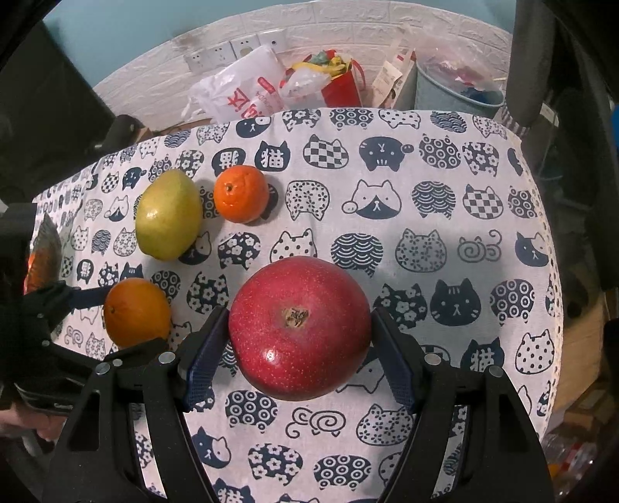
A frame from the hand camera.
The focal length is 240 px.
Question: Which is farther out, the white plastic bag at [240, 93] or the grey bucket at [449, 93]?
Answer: Ranking the white plastic bag at [240, 93] and the grey bucket at [449, 93] by depth, the farther comes out as the white plastic bag.

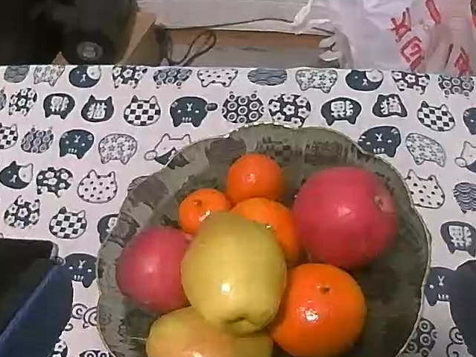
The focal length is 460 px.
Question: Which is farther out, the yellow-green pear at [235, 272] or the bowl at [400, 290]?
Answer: Ranking the yellow-green pear at [235, 272] and the bowl at [400, 290] by depth, the farther comes out as the bowl.

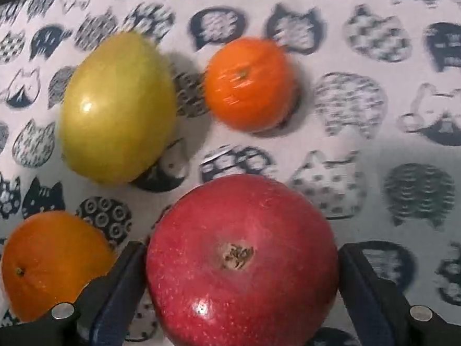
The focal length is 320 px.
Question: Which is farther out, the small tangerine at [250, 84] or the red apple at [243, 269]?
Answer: Ranking the small tangerine at [250, 84] and the red apple at [243, 269] by depth, the farther comes out as the small tangerine.

